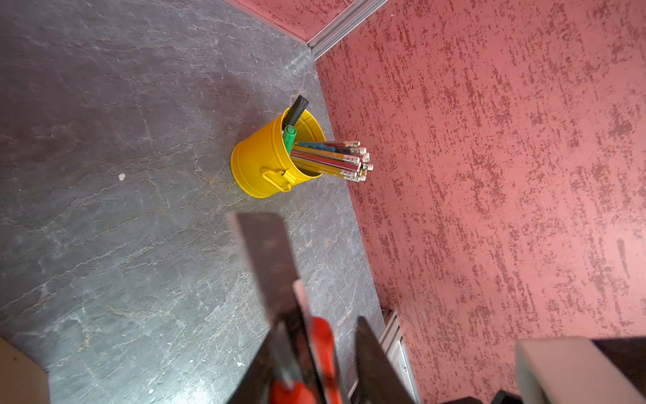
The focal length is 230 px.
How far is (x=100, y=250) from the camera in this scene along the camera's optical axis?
0.214 metres

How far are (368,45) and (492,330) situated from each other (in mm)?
690

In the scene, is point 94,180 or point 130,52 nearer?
point 94,180

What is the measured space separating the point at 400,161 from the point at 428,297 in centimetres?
33.3

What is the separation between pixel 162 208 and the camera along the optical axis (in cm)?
26.0

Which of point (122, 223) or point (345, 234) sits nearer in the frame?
point (122, 223)

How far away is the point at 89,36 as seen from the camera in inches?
9.48

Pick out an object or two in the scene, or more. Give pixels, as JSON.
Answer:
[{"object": "box", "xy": [17, 374]}, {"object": "grey blade", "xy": [269, 251]}]

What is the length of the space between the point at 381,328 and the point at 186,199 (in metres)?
0.528

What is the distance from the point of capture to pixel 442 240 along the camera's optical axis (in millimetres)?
541

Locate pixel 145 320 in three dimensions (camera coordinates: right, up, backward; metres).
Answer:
(-0.176, -0.113, -0.228)

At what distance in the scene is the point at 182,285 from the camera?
260mm

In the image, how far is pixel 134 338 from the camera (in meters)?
0.219

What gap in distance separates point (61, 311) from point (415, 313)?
0.665 meters

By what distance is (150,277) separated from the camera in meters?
0.239

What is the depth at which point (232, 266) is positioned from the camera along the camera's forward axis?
0.309m

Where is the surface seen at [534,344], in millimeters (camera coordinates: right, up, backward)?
(79, -50, -84)

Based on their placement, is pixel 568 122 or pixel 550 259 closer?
pixel 568 122
